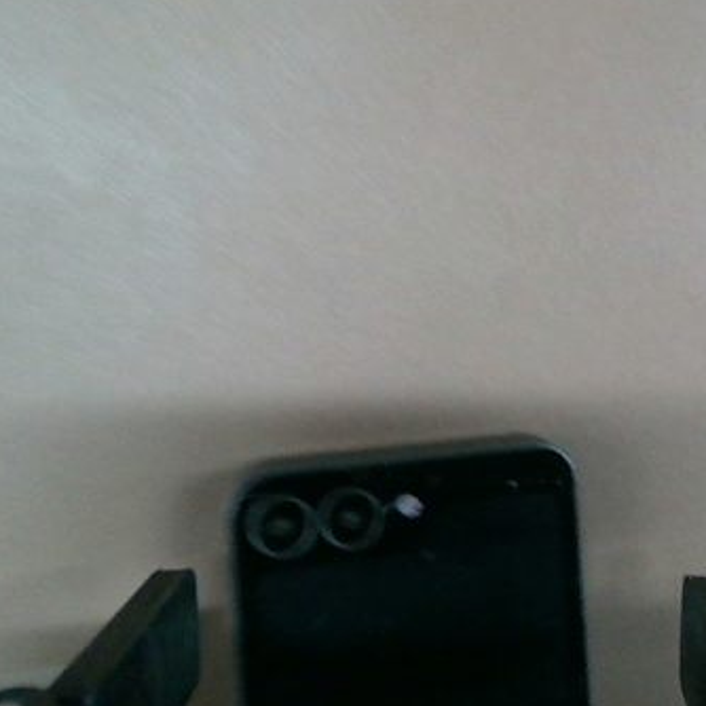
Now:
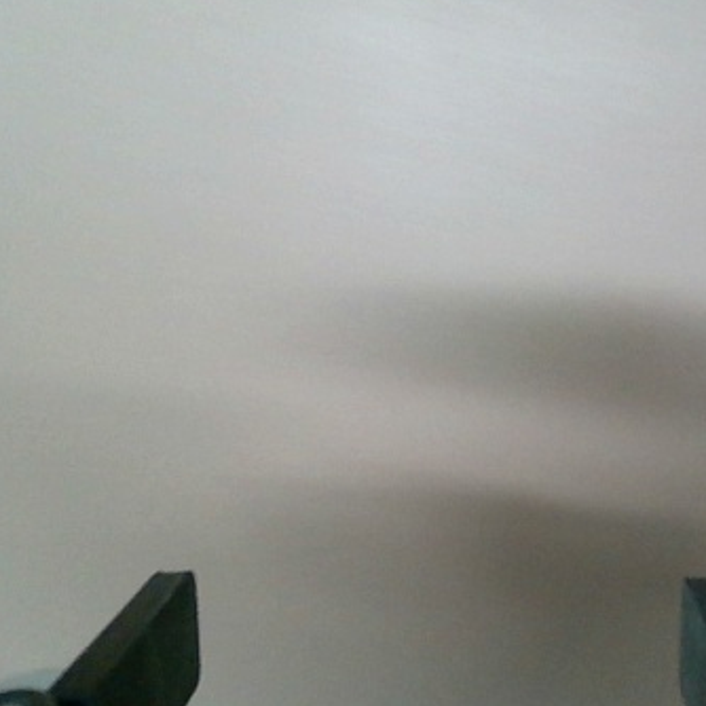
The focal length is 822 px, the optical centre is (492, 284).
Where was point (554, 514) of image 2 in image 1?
out of view
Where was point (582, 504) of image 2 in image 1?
out of view
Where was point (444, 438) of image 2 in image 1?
out of view
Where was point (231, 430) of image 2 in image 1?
out of view
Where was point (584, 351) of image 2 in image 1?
out of view
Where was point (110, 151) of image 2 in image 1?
out of view
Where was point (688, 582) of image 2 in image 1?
on the gripper
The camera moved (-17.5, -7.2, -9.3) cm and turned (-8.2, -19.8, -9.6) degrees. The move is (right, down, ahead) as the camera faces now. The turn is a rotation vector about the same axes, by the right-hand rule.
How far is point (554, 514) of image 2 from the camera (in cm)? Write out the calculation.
Same point in image 1: out of view, so can't triangulate
Estimated depth ≈ 29.1 cm
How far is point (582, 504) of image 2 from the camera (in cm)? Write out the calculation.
Same point in image 1: out of view, so can't triangulate
Estimated depth ≈ 29.0 cm
